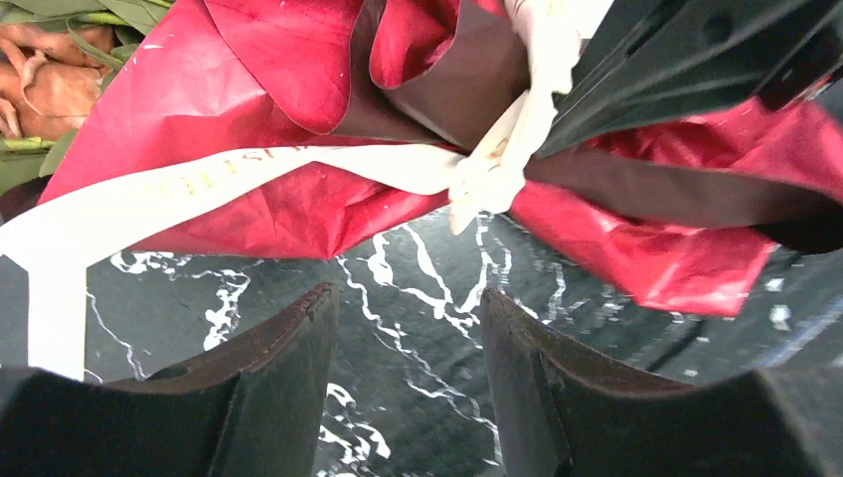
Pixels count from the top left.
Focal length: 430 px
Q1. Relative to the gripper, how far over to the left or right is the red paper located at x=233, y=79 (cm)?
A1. Close to 6.5 centimeters left.

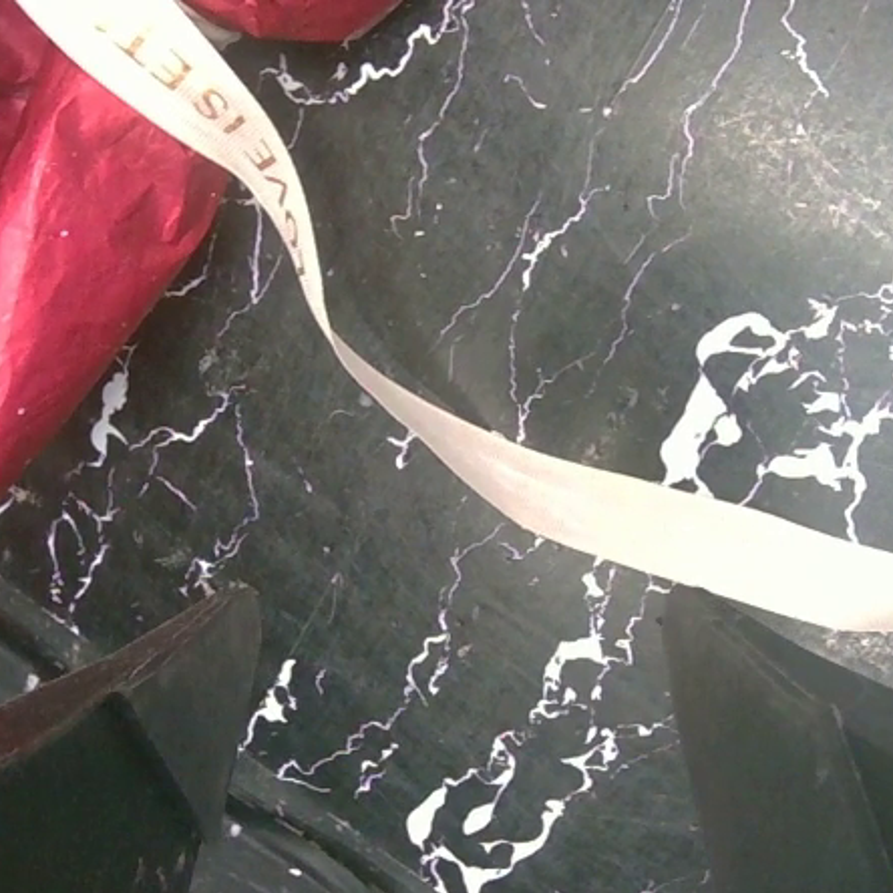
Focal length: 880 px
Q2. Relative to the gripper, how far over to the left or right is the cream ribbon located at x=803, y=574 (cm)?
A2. Close to 10.0 centimeters right.

